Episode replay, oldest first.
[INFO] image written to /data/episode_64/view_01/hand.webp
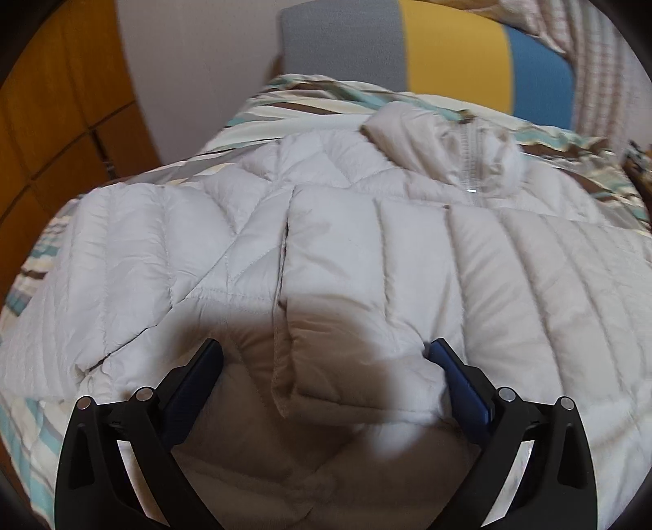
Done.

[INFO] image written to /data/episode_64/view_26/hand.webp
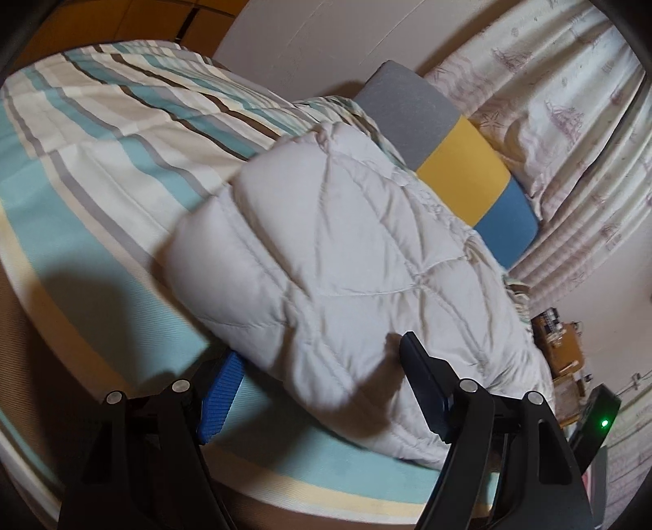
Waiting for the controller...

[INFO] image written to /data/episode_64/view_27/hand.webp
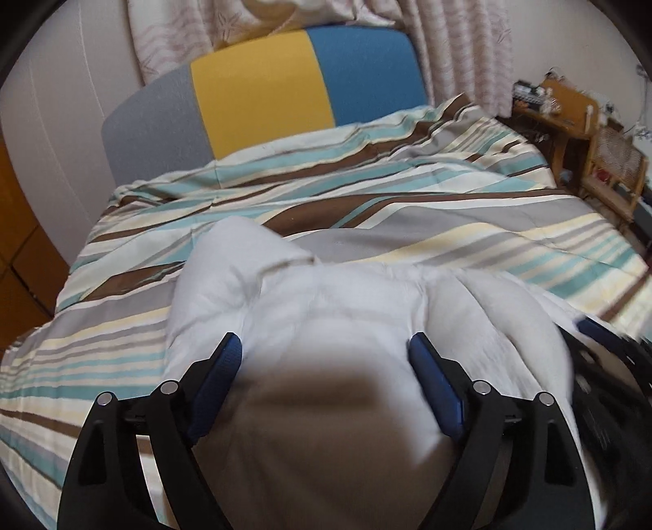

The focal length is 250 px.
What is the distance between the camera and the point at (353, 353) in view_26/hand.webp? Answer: 0.104 m
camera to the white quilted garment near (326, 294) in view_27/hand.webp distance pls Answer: 0.124 m
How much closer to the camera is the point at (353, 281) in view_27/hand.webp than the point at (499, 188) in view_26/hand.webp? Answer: 0.766 m
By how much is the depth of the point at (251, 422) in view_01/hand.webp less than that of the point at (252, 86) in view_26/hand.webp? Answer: 0.291 m
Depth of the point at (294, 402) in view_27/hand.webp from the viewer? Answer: 0.088 m
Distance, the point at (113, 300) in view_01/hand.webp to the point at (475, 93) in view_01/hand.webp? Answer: 0.925 m
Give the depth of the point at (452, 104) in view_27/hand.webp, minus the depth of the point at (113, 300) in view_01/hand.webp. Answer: 0.466 m
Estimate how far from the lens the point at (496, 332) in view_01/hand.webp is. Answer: 0.091 m
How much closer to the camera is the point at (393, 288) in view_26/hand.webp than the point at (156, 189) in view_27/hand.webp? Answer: 0.443 m
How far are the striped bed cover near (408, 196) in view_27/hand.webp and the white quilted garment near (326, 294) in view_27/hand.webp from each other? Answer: 0.173 m
